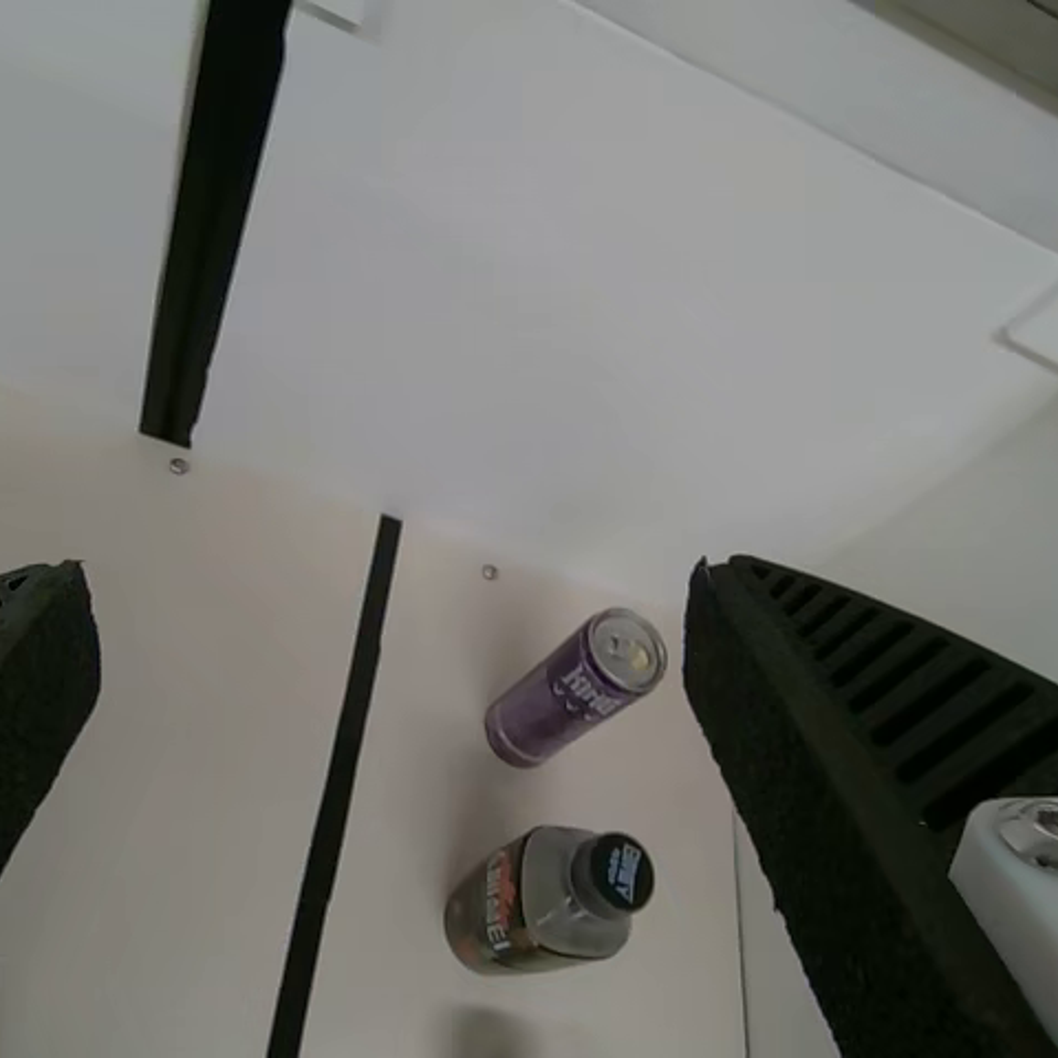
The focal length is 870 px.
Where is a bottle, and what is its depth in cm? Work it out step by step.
Position in the image: (521, 904)
Opposite edges: (539, 828), (556, 968)
Apparent size = √((556 - 539)² + (968 - 828)²) = 141 px
True size ≈ 7.2 cm
Depth = focal length × true size / apparent size = 870 × 7.2 / 141 = 44.4 cm
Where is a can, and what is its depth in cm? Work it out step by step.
Position in the image: (556, 697)
Opposite edges: (551, 653), (596, 724)
Apparent size = √((596 - 551)² + (724 - 653)²) = 84 px
True size ≈ 5.2 cm
Depth = focal length × true size / apparent size = 870 × 5.2 / 84 = 53.9 cm
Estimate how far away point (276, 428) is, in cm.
63.0
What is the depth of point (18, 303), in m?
0.561
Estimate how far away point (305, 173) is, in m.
0.463
